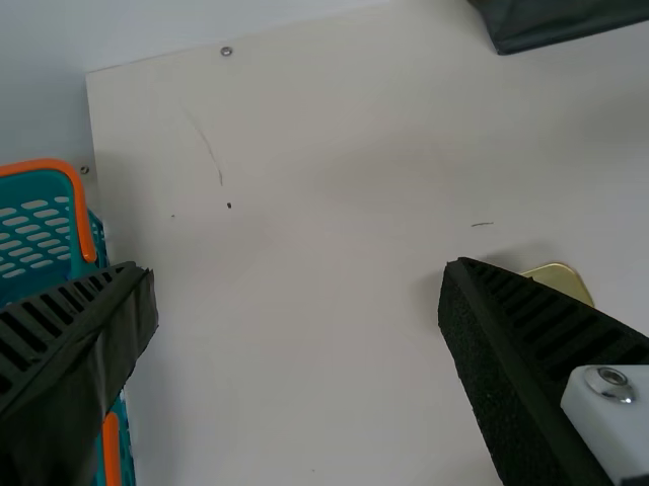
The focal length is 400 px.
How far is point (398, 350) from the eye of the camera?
0.357 meters

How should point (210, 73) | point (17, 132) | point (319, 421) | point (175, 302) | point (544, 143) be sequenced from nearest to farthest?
point (319, 421), point (175, 302), point (544, 143), point (210, 73), point (17, 132)

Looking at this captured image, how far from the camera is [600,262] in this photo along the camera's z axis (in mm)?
385

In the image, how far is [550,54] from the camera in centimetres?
48.1

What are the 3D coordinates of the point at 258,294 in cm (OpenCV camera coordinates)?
(-6.3, 5.5, 37.6)

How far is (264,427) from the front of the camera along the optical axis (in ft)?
1.099

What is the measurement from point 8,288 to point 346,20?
0.559 metres

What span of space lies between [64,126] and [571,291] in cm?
63.8

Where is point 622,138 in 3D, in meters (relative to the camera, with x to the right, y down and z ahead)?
(0.332, -0.110, 0.436)

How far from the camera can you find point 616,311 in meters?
0.368

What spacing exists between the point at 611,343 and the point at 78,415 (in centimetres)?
10.5

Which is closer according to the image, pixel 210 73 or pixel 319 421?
pixel 319 421

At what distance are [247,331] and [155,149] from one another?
9.01 inches

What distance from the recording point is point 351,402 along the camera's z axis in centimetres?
34.2

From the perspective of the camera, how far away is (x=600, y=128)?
44.1 centimetres

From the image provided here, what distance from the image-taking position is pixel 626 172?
1.380ft

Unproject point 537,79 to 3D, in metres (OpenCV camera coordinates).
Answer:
(0.254, -0.187, 0.466)

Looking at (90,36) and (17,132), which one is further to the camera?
(17,132)

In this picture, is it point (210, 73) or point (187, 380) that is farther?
point (210, 73)

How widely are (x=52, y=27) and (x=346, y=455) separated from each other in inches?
20.25

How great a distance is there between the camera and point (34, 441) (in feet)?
0.213

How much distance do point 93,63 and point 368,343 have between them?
44.7 cm

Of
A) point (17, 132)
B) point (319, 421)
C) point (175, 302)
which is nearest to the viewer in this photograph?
point (319, 421)
